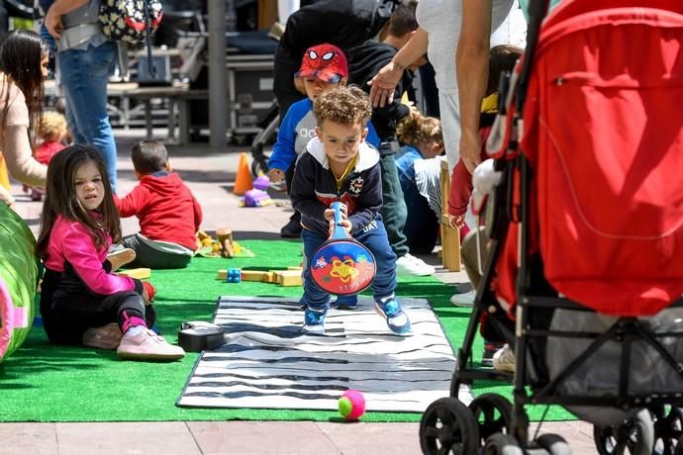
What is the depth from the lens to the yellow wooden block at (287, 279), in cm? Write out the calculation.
Opposite edges: (275, 278), (302, 277)
Actual size across the line of sight ≈ 16.0 cm
Size in pixels = √((302 − 275)² + (278 − 277)²) = 27 px
Focal length ≈ 2530 px
Depth = focal length × actual size ÷ size in pixels = 2530 × 16.0 ÷ 27 = 1499.3 cm
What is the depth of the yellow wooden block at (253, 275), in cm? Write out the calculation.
Opposite edges: (241, 275), (268, 276)
Actual size across the line of sight ≈ 17.2 cm
Size in pixels = √((268 − 241)² + (276 − 275)²) = 27 px
Depth = focal length × actual size ÷ size in pixels = 2530 × 17.2 ÷ 27 = 1611.7 cm
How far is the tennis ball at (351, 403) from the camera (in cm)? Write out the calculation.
Opposite edges: (351, 389), (351, 421)
Actual size across the line of sight ≈ 11.6 cm
Size in pixels = 421 − 389 = 32 px
Depth = focal length × actual size ÷ size in pixels = 2530 × 11.6 ÷ 32 = 917.1 cm
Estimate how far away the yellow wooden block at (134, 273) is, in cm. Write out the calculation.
Opposite edges: (117, 272), (151, 272)
Actual size across the line of sight ≈ 21.0 cm
Size in pixels = 151 − 117 = 34 px
Depth = focal length × actual size ÷ size in pixels = 2530 × 21.0 ÷ 34 = 1562.6 cm
